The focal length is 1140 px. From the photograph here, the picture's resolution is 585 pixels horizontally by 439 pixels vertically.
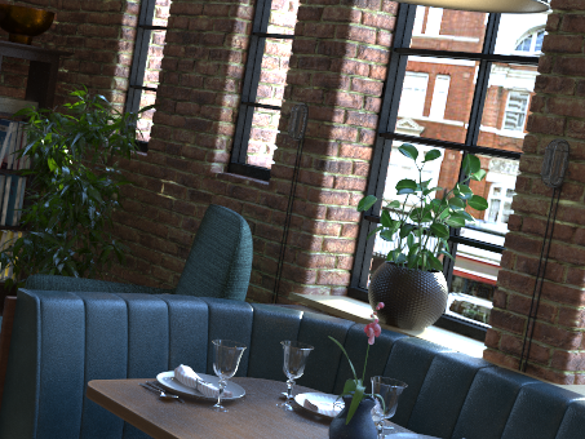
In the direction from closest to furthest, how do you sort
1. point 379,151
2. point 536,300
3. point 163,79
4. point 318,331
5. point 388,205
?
1. point 536,300
2. point 318,331
3. point 388,205
4. point 379,151
5. point 163,79

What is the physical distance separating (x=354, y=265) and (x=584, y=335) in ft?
3.99

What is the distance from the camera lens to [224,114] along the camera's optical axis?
5.11m

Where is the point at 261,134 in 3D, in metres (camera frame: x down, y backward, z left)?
(-0.38, -5.09, 0.14)

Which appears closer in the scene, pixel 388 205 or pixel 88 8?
pixel 388 205

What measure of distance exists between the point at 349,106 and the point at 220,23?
0.87m

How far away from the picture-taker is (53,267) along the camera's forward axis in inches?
196

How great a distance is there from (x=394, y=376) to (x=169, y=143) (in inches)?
74.7

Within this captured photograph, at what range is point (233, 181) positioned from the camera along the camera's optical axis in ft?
16.4

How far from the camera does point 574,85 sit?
376 centimetres

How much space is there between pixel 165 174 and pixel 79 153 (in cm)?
49

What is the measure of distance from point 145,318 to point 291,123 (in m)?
1.18

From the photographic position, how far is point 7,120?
5.89 metres

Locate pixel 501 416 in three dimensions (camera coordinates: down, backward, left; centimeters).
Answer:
(60, -364, -63)

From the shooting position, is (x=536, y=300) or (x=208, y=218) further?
(x=208, y=218)

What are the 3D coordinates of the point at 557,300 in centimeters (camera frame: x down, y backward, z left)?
(25, -375, -82)

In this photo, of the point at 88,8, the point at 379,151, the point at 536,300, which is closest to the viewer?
the point at 536,300

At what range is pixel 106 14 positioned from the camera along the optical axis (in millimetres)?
5849

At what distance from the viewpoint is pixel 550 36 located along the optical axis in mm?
3833

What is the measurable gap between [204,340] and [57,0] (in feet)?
9.67

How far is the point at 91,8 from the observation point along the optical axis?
5966 millimetres

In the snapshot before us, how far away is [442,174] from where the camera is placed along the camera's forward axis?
4.51 metres

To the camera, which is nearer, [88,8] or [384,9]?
[384,9]
